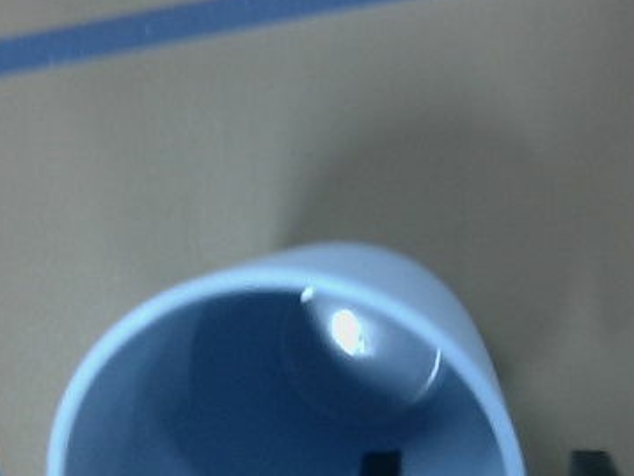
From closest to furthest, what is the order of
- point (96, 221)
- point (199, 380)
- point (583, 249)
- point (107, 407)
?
point (107, 407), point (199, 380), point (583, 249), point (96, 221)

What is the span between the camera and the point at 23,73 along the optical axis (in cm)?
24.1

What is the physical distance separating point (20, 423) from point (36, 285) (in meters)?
0.043

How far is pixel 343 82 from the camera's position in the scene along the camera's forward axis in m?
0.225

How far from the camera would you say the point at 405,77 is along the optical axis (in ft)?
0.729

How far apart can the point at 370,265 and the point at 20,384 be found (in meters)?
0.124

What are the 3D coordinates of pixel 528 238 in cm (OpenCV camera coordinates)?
(5.7, 0.0, 22.1)

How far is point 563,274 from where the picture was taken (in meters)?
0.221

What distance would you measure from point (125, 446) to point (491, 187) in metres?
0.115

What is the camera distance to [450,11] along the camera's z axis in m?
0.218

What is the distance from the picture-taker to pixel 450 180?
0.223 m

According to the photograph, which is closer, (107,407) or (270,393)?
(107,407)

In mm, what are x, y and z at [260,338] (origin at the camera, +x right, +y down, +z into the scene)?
(-15, 27, 226)

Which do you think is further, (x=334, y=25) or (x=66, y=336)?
(x=66, y=336)

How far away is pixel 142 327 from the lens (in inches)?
5.99

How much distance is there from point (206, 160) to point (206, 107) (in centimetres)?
1.4

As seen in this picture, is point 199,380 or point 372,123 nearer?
point 199,380

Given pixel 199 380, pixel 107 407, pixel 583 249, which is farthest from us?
pixel 583 249

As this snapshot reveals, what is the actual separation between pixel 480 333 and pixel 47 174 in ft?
0.418

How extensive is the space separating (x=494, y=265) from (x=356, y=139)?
51mm

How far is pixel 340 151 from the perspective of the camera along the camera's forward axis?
0.747ft

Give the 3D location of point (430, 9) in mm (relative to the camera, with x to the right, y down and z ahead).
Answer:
(30, -59, 219)

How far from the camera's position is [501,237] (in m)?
0.223
